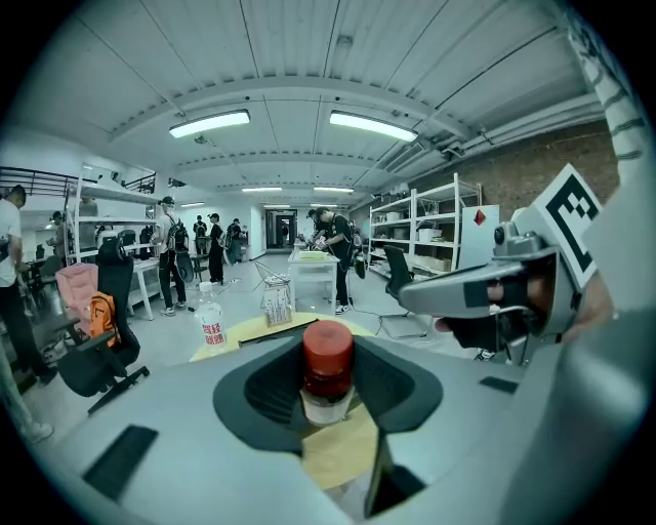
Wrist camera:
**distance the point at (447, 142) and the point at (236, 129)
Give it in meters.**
3.51 m.

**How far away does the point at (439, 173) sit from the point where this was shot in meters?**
2.52 m.

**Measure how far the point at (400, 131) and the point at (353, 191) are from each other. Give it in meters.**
2.97 m.

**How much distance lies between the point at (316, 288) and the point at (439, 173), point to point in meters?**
3.51 m.

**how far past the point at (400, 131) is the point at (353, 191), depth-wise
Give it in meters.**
2.93 m.

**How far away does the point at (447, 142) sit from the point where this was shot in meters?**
1.77 m.

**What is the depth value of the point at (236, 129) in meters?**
1.90 m.

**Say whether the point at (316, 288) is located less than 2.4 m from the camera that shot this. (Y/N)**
N.

